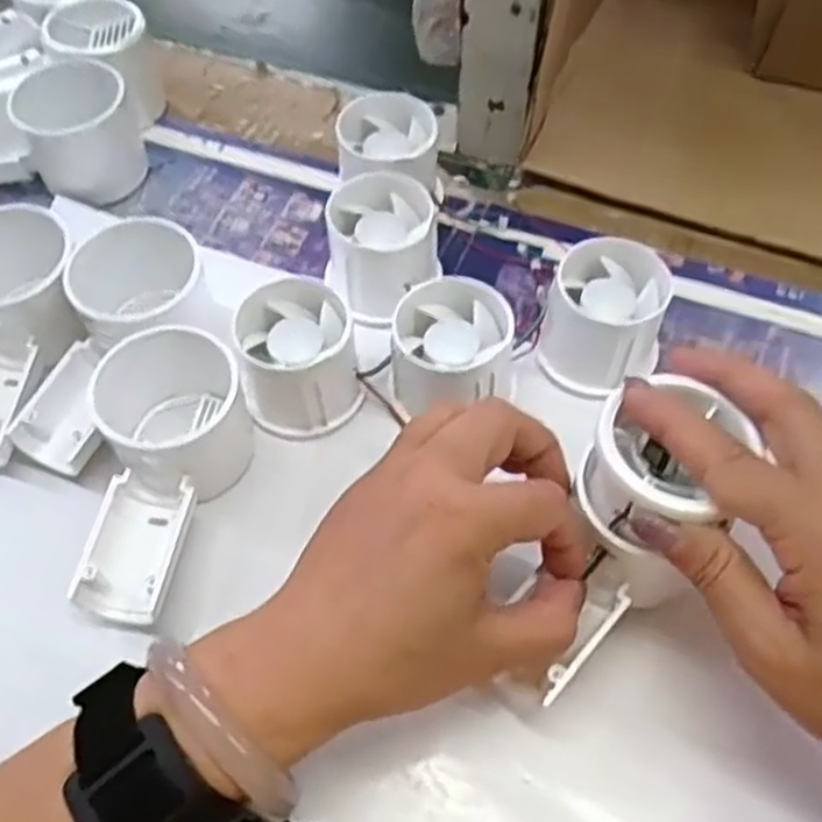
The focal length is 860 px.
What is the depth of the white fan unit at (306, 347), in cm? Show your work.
Edge pixels: (298, 276), (298, 439)
True span ≈ 7.4 cm
Span in the image = 439 - 276 = 163 px
Depth = focal length * true span / span in the image = 860 * 7.4 / 163 = 39.0 cm
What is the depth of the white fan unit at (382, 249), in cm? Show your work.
Edge pixels: (382, 171), (382, 327)
True span ≈ 7.7 cm
Span in the image = 327 - 171 = 156 px
Depth = focal length * true span / span in the image = 860 * 7.7 / 156 = 42.4 cm
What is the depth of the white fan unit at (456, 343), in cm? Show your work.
Edge pixels: (450, 275), (450, 403)
True span ≈ 5.7 cm
Span in the image = 403 - 275 = 128 px
Depth = focal length * true span / span in the image = 860 * 5.7 / 128 = 38.3 cm
